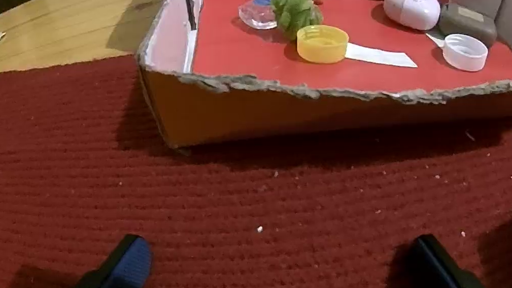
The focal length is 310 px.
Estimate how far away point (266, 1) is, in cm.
19.9
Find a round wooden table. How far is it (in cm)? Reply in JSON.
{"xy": [76, 10], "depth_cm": 27.1}
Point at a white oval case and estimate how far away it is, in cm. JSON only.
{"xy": [412, 8], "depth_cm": 19.7}
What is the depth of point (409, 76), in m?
0.168
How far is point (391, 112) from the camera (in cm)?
11.8
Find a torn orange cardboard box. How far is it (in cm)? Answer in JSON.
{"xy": [330, 114], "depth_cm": 11.6}
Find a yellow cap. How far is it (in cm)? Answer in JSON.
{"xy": [322, 44], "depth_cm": 17.4}
